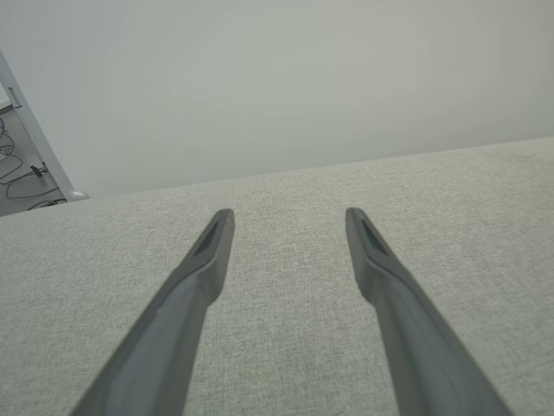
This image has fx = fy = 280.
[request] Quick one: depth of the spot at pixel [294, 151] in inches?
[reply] I'd estimate 21.5 inches.
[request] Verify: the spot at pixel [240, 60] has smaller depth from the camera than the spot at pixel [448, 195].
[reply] no
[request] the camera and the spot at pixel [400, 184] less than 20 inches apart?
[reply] yes
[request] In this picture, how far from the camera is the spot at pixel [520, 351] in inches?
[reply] Its depth is about 5.5 inches.
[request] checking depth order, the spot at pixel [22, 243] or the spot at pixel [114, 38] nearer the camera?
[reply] The spot at pixel [22, 243] is the nearer one.
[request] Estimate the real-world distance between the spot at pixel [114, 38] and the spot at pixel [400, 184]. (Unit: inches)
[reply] Best guess: 18.3 inches.
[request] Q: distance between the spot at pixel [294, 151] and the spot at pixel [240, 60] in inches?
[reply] Just about 7.4 inches.
